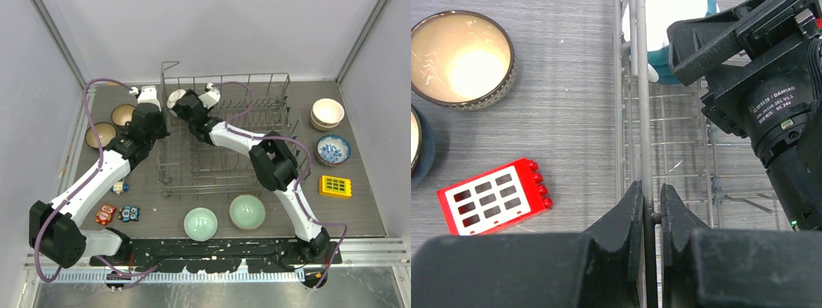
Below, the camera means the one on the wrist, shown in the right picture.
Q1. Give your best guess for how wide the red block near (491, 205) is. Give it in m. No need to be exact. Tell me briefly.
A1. A grasp on the red block near (491, 205) requires a jaw opening of about 0.06 m.

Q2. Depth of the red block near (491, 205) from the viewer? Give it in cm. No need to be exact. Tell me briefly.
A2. The camera is separated from the red block near (491, 205) by 30 cm.

